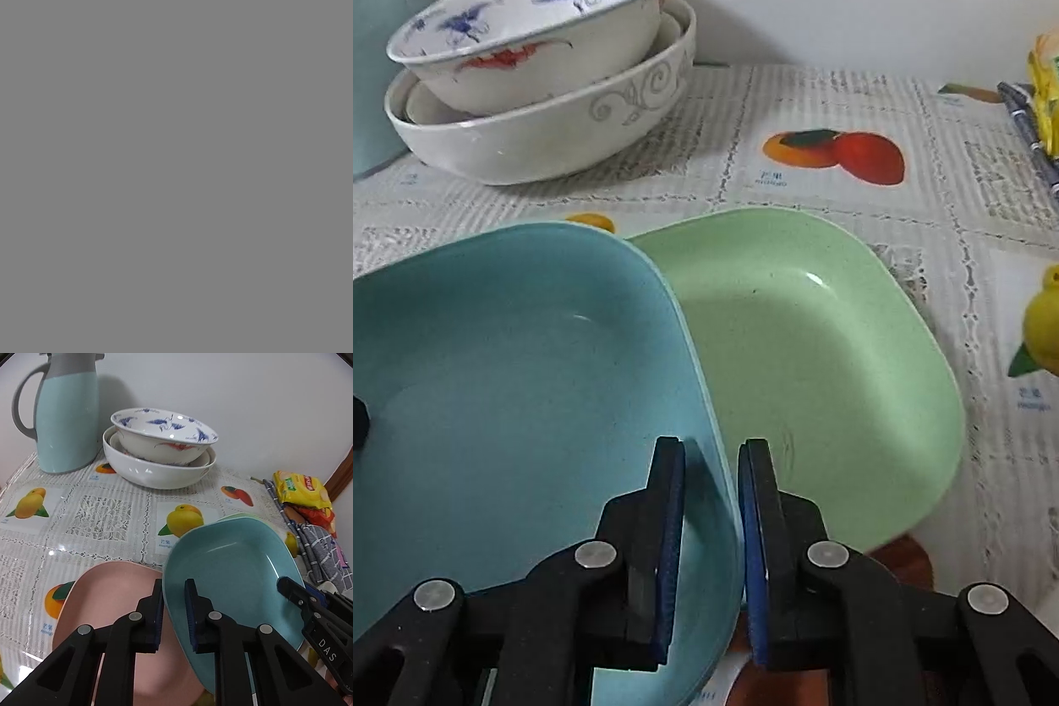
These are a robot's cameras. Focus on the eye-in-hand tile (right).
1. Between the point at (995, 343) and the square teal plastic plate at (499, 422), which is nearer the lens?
square teal plastic plate at (499, 422)
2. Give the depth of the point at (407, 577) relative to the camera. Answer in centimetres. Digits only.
12.7
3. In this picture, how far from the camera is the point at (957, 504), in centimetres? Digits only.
16.8
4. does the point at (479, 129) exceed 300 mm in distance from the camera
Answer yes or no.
No
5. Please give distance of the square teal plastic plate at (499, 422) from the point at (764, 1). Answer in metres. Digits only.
0.343
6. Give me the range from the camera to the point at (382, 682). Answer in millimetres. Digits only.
50
